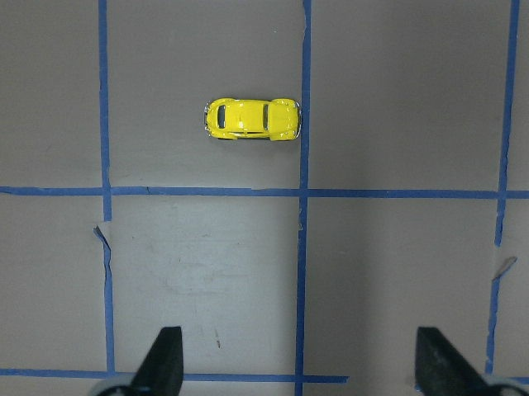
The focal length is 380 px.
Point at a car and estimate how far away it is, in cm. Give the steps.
Location: (232, 119)
Endpoints: (204, 119), (300, 119)
Apparent span = 300 - 204 = 96 px
Actual span: about 11.1 cm
Distance = focal length * actual span / apparent span = 380 * 11.1 / 96 = 43.9 cm
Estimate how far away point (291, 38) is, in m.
0.452
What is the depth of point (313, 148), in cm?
46.5
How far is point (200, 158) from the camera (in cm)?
46.8
